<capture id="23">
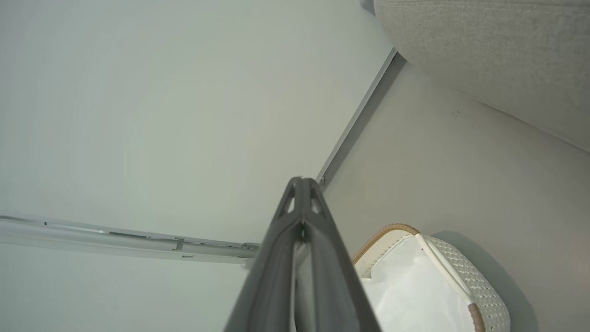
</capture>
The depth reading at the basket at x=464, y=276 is 32 cm.
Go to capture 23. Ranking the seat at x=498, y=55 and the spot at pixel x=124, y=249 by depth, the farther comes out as the spot at pixel x=124, y=249.
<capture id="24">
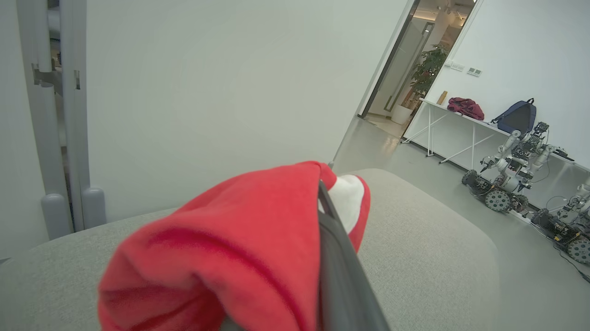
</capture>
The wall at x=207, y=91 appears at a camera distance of 57 cm.
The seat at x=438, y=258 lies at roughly 50 cm from the camera.
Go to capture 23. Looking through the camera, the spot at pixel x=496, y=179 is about 41 cm away.
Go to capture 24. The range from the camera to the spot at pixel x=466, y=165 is 301 cm.
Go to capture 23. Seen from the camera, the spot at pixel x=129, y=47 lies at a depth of 51 cm.
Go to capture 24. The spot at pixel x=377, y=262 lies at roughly 41 cm from the camera.
